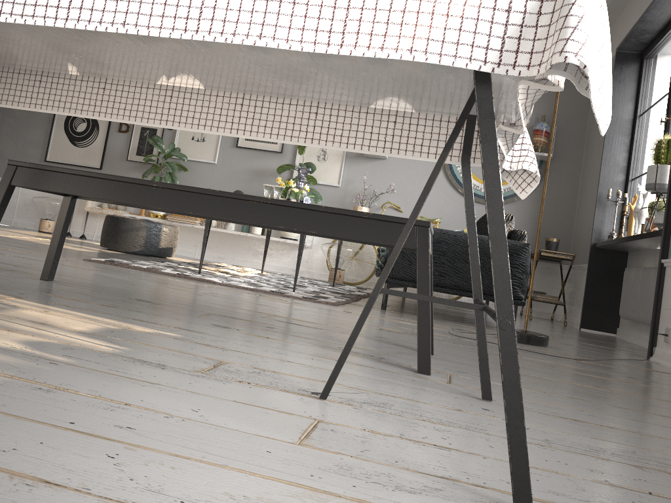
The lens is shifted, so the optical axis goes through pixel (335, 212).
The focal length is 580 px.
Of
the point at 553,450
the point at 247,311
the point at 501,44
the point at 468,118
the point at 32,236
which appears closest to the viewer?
the point at 501,44

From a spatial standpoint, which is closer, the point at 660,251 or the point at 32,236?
the point at 660,251

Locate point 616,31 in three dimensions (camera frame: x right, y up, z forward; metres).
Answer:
(2.73, 1.75, 5.63)

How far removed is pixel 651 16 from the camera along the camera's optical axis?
4.61m

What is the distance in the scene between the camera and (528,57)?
0.82 m

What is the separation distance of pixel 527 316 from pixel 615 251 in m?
2.44

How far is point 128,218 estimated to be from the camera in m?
5.49

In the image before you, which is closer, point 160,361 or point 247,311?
point 160,361

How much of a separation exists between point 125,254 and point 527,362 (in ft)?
13.2

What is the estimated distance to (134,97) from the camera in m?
1.83

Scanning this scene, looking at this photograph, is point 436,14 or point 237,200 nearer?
point 436,14

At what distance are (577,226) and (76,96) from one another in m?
5.40

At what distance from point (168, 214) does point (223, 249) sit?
836 millimetres

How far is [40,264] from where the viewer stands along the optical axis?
10.1 ft

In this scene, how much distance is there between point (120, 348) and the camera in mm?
1410

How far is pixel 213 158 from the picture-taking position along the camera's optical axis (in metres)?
7.02

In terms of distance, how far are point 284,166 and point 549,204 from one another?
2949 millimetres

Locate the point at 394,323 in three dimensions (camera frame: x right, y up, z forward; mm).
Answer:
(315, -592, 3084)

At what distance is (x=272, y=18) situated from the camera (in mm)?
893

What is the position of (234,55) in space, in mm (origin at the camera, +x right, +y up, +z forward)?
(-244, 378, 1397)

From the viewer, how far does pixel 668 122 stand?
4374 mm

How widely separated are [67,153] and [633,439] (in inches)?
292

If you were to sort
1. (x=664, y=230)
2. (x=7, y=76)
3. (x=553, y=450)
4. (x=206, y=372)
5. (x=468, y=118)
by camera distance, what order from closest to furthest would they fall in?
(x=553, y=450) → (x=206, y=372) → (x=468, y=118) → (x=7, y=76) → (x=664, y=230)
